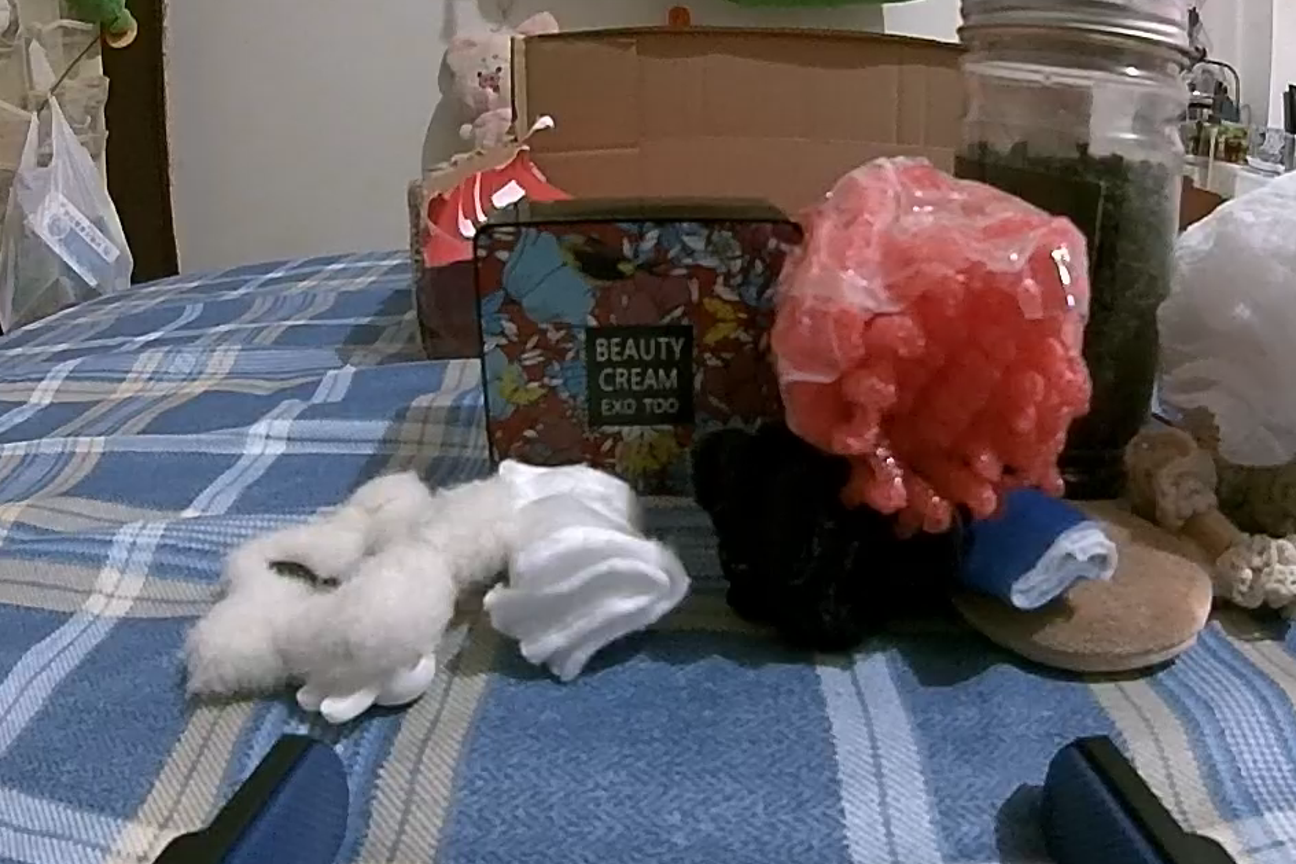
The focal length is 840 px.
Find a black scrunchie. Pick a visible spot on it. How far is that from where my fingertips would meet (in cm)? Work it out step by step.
Where the fingertips would meet: at (692, 725), depth ~ 13.1 cm
Black scrunchie: at (825, 572), depth ~ 13.3 cm
Ahead = object depth - fingertip depth = 13.3 - 13.1 = 0.2 cm
Right of the fingertips ~ 2.1 cm
Down from the fingertips ~ -2.4 cm
Distance = sqrt(ahead**2 + right**2 + down**2) = sqrt(0.2**2 + 2.1**2 + (-2.4)**2) = 3.2 cm
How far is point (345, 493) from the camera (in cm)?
19.3
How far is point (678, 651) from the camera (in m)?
0.143
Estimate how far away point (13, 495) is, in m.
0.191
